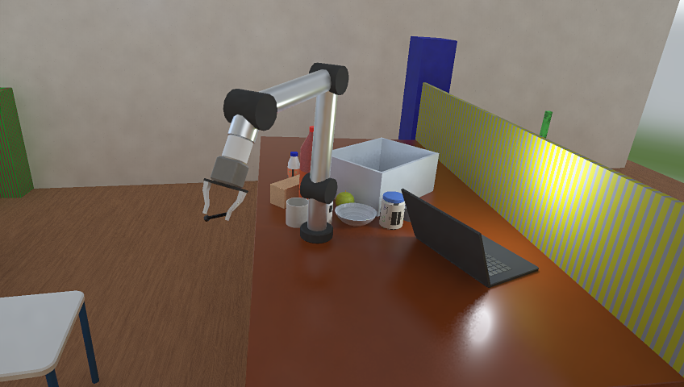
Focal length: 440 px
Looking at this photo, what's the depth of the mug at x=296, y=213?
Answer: approx. 1.46 meters
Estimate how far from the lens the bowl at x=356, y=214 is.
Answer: approx. 1.59 meters
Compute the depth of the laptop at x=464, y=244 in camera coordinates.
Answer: approx. 1.20 meters
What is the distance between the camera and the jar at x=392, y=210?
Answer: approx. 1.48 meters
